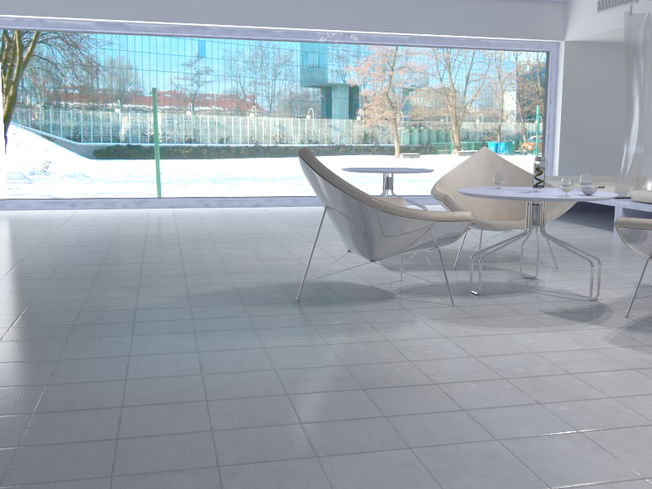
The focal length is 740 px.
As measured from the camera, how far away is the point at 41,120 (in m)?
9.47

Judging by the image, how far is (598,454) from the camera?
1908mm

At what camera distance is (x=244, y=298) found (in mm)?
3749

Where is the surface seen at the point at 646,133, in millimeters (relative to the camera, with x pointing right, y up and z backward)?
(2735, 944, -6241)

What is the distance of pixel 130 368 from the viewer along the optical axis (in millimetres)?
2615

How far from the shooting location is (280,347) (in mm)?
2877

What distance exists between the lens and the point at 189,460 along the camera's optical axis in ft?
6.16

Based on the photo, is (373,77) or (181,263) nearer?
(181,263)

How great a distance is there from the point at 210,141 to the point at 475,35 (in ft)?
12.1

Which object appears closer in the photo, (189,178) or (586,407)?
(586,407)

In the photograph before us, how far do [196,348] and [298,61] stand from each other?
7.74 meters

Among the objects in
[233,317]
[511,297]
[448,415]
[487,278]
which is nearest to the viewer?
[448,415]

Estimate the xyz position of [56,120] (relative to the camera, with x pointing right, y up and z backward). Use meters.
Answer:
(-3.42, 1.58, -9.51)

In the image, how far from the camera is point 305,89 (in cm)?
1012

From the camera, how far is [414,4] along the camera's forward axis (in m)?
8.47

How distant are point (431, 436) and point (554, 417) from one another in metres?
0.41

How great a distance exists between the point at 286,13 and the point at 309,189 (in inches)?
110

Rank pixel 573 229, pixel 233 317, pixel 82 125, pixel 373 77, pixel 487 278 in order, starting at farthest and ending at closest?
pixel 373 77
pixel 82 125
pixel 573 229
pixel 487 278
pixel 233 317

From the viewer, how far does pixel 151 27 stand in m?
8.03

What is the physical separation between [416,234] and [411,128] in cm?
729

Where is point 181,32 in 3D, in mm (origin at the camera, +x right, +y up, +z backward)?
(-1572, 2315, -8109)

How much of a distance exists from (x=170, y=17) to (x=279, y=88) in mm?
2363

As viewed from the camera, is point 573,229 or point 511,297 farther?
point 573,229
